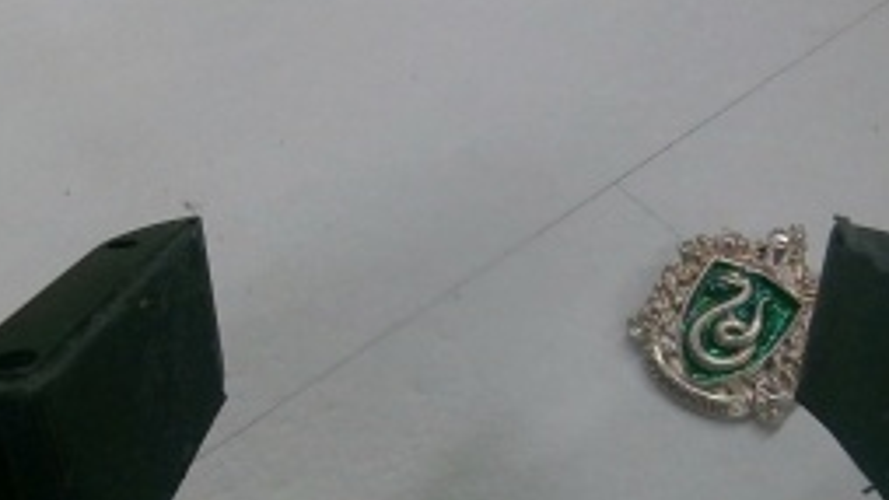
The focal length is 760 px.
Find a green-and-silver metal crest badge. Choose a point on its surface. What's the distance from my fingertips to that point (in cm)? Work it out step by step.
Where the fingertips would meet: pixel (495, 303), depth ≈ 10.8 cm
Green-and-silver metal crest badge: pixel (715, 326), depth ≈ 14.3 cm
Forward = object depth - fingertip depth = 14.3 - 10.8 = 3.5 cm
Right of the fingertips ≈ 4.3 cm
Down from the fingertips ≈ 0.3 cm
Distance = √(forward² + right² + down²) = √(3.5² + 4.3² + 0.3²) = 5.6 cm
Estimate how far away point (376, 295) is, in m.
0.165
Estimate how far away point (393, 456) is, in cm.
14.5
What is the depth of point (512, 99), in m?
0.194
